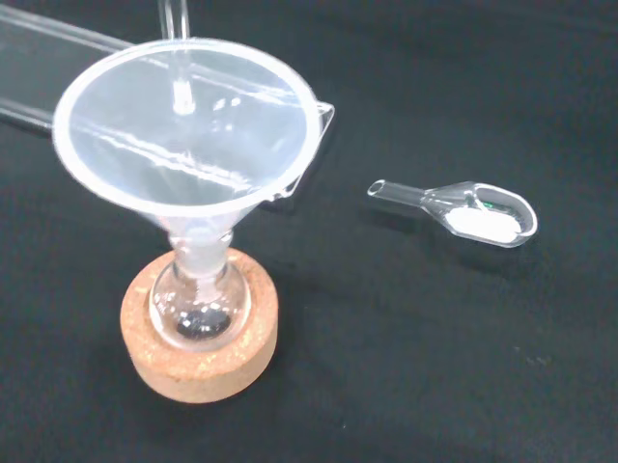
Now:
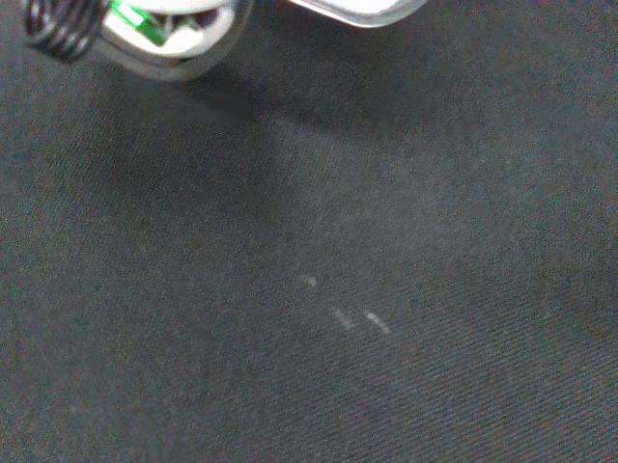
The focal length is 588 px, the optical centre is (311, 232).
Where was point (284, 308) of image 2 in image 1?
[516, 350]
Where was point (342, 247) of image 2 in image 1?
[531, 330]
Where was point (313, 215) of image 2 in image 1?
[519, 319]
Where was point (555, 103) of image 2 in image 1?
[601, 276]
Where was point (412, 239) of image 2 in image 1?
[556, 327]
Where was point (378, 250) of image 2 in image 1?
[544, 331]
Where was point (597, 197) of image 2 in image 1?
out of view
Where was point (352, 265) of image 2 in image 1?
[536, 336]
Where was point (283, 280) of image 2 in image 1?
[514, 341]
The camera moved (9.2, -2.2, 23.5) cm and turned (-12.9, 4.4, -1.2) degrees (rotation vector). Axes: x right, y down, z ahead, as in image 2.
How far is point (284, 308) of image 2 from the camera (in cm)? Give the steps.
Same point in image 1: (516, 350)
Lens distortion: small
With the camera's turn undone = (516, 350) rotated by (12.9, -4.4, 1.2) degrees = (462, 218)
Parallax in x = 462 - 284 = 178 px
Pixels from centre = 462 - 311 = 151 px
Depth = (focal length * move right - pixels from centre * move ahead) / parallax = (588 * 9.2 - 151 * 23.5) / 178 = (5409.6 - 3548.5) / 178 = 1861.1 / 178 = 10.5 cm
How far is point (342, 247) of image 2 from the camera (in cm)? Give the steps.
Same point in image 1: (531, 330)
Lens distortion: small
With the camera's turn undone = (531, 330) rotated by (12.9, -4.4, 1.2) degrees = (478, 200)
Parallax in x = 478 - 342 = 136 px
Pixels from centre = 478 - 311 = 167 px
Depth = (focal length * move right - pixels from centre * move ahead) / parallax = (588 * 9.2 - 167 * 23.5) / 136 = (5409.6 - 3924.5) / 136 = 1485.1 / 136 = 10.9 cm
